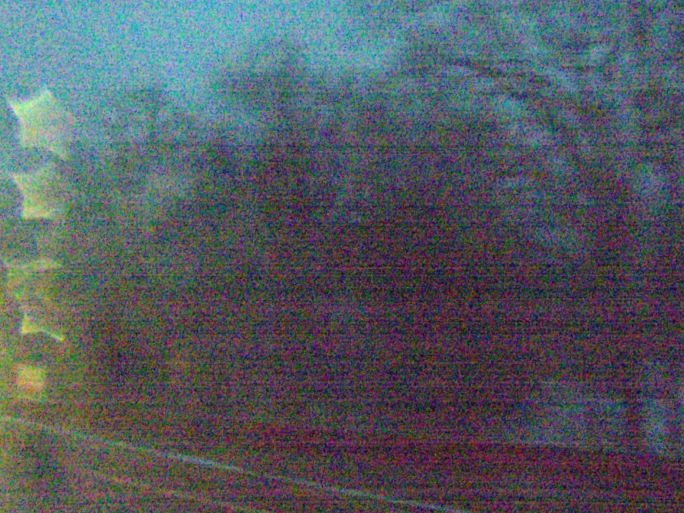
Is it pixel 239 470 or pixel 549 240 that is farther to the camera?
pixel 549 240

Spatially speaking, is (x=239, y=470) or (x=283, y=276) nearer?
(x=239, y=470)

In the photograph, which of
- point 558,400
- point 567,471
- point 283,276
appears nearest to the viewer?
point 567,471

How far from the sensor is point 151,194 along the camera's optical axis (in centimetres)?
6297

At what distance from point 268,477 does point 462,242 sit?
1451 cm

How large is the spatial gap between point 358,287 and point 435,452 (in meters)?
8.69

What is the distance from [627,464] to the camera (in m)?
27.0

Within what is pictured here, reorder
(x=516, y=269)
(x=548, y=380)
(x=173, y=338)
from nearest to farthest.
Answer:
(x=548, y=380) → (x=516, y=269) → (x=173, y=338)

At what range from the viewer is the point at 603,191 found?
35.0 metres

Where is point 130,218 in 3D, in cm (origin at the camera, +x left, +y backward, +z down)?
(1689, -6414, -284)

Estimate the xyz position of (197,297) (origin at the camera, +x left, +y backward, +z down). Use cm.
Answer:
(1016, -5559, 292)

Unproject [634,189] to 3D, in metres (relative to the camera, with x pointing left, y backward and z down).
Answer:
(-13.47, -34.86, -2.99)

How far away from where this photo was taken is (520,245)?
3531cm

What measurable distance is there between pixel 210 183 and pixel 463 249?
50.8 ft

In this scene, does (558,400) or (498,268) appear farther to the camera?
(498,268)

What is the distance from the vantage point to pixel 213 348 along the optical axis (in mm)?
57816

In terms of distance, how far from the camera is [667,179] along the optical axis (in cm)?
2993

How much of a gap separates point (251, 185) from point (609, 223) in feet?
63.9

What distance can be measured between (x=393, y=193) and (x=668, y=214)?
38.7 ft

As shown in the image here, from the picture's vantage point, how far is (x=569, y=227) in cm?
3974

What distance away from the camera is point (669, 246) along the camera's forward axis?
1194 inches

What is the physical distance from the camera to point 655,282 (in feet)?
115

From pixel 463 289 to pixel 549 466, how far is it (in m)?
21.1
